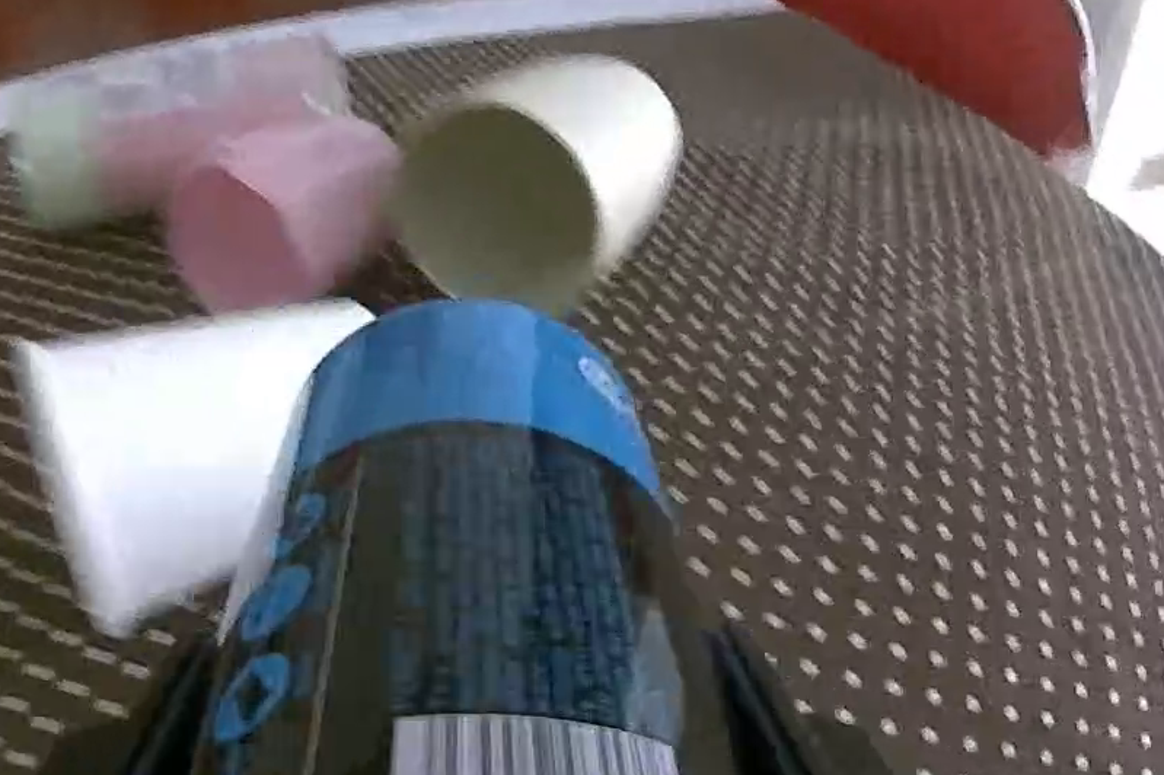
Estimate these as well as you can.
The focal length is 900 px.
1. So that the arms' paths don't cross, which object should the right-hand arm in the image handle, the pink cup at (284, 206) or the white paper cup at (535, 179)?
The white paper cup.
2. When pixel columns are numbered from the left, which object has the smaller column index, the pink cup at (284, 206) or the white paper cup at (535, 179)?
The pink cup.
